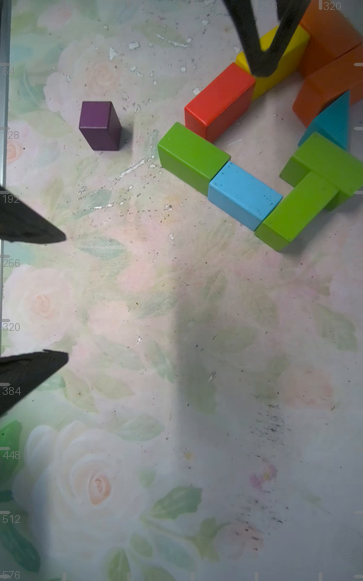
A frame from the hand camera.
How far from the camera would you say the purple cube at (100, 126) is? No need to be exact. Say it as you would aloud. twenty centimetres
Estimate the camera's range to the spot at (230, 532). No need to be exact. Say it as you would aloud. twenty centimetres
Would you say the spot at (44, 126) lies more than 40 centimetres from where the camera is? no
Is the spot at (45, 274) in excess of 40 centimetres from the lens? no
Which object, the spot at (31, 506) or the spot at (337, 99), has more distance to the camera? the spot at (31, 506)
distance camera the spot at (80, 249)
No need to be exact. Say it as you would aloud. twenty-three centimetres
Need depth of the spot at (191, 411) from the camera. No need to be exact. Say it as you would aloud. twenty-one centimetres
